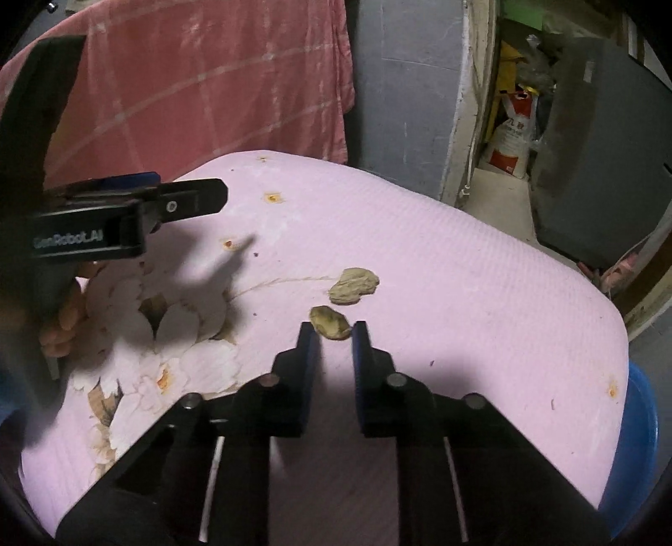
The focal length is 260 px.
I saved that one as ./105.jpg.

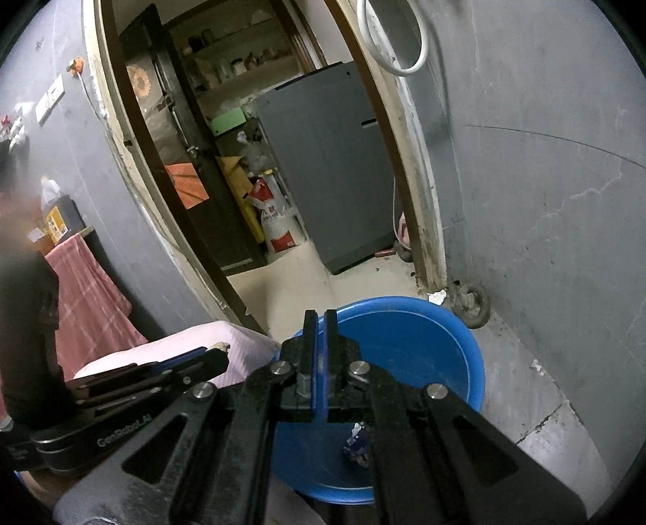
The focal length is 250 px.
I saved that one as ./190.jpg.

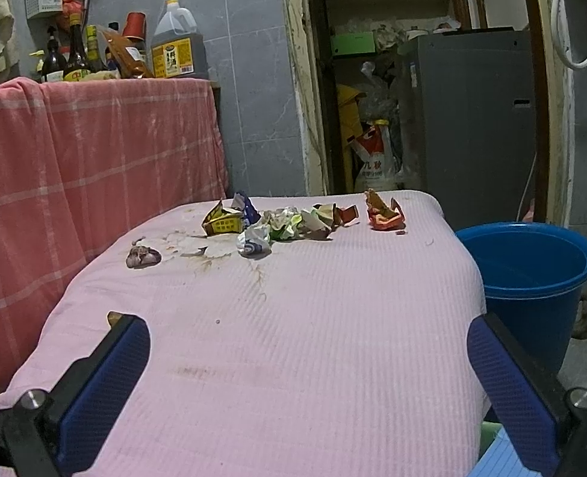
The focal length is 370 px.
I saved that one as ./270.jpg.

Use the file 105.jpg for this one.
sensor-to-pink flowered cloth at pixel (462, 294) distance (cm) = 13.1
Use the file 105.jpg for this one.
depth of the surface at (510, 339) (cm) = 10.8
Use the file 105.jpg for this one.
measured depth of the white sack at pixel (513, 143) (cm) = 96.3
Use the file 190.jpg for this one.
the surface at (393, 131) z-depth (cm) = 59.8
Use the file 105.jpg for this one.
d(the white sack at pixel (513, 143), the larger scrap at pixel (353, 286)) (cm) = 138.9
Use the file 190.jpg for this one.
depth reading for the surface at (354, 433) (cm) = 39.7
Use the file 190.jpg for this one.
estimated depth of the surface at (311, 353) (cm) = 9.0
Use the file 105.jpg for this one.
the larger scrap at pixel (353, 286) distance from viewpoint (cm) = 13.8
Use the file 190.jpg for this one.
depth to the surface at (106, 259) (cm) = 57.3
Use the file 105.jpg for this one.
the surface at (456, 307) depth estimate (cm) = 12.6
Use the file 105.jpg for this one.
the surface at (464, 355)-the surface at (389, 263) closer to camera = surface at (464, 355)
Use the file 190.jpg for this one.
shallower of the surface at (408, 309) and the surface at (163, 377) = surface at (163, 377)
